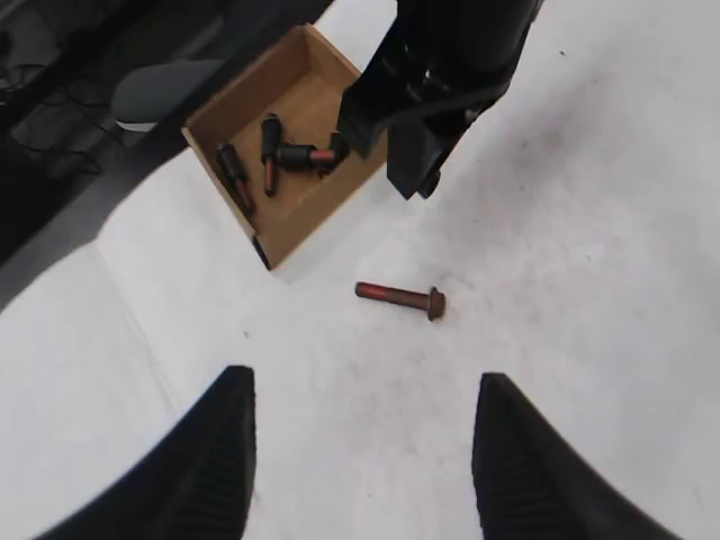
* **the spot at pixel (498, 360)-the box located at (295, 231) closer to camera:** The spot at pixel (498, 360).
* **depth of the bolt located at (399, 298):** 378 mm.
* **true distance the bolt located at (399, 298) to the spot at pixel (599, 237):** 140 mm.
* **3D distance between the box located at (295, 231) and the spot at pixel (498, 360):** 170 mm.
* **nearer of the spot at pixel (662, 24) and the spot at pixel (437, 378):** The spot at pixel (437, 378).
